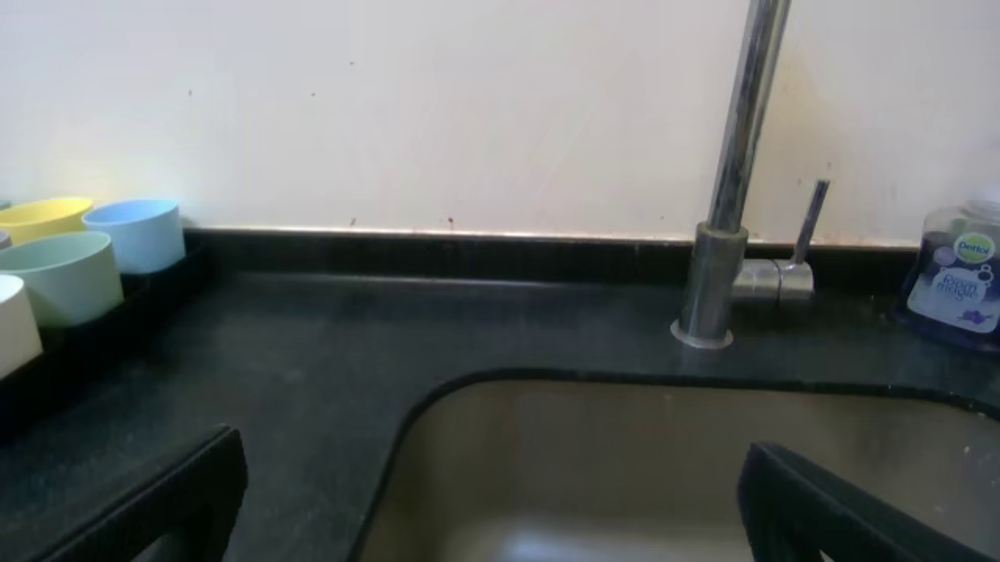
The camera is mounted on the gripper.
- Tell me the sideways offset of the mint cup at (64, 264) relative to the end effector.
(A) left by 31.5 cm
(B) right by 31.5 cm
- A
- Tell me how much farther the gripper must advance to line up with the mint cup at (64, 264).
(A) 7.3 cm
(B) 25.2 cm
(C) 16.7 cm
(D) 11.1 cm
- B
- Side offset from my fingertips to the tap?
(A) right by 16.4 cm
(B) left by 16.4 cm
- A
